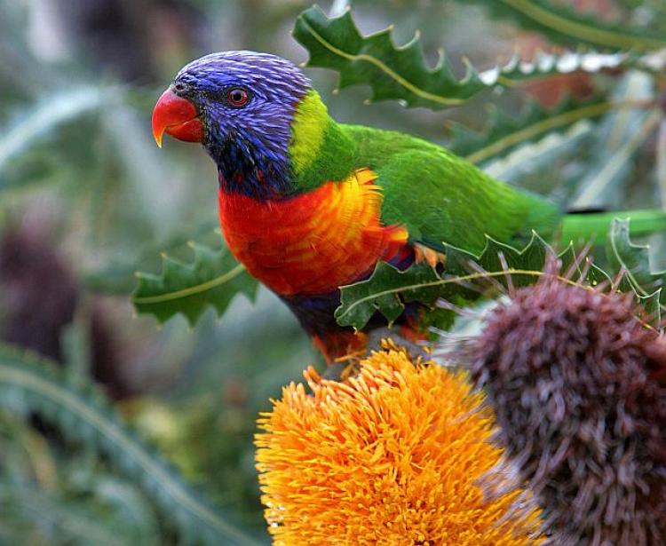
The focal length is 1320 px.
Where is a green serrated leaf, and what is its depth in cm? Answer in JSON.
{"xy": [414, 69], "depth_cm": 47.5}
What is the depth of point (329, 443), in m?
0.377
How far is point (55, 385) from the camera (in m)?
0.601
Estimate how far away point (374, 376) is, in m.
0.388
